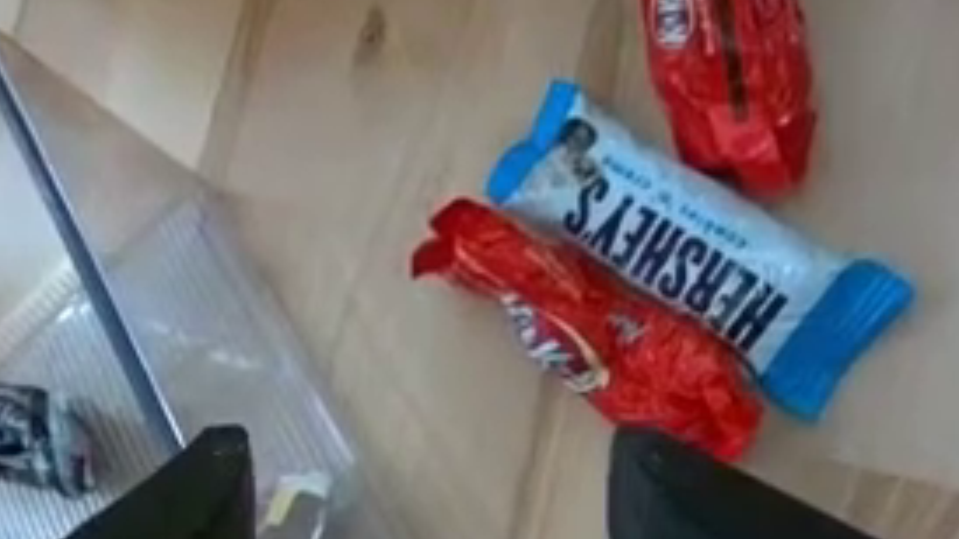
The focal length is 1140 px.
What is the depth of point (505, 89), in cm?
28.3
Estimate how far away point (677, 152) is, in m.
0.257
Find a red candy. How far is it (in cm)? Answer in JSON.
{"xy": [652, 369], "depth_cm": 23.3}
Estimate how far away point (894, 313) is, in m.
0.223
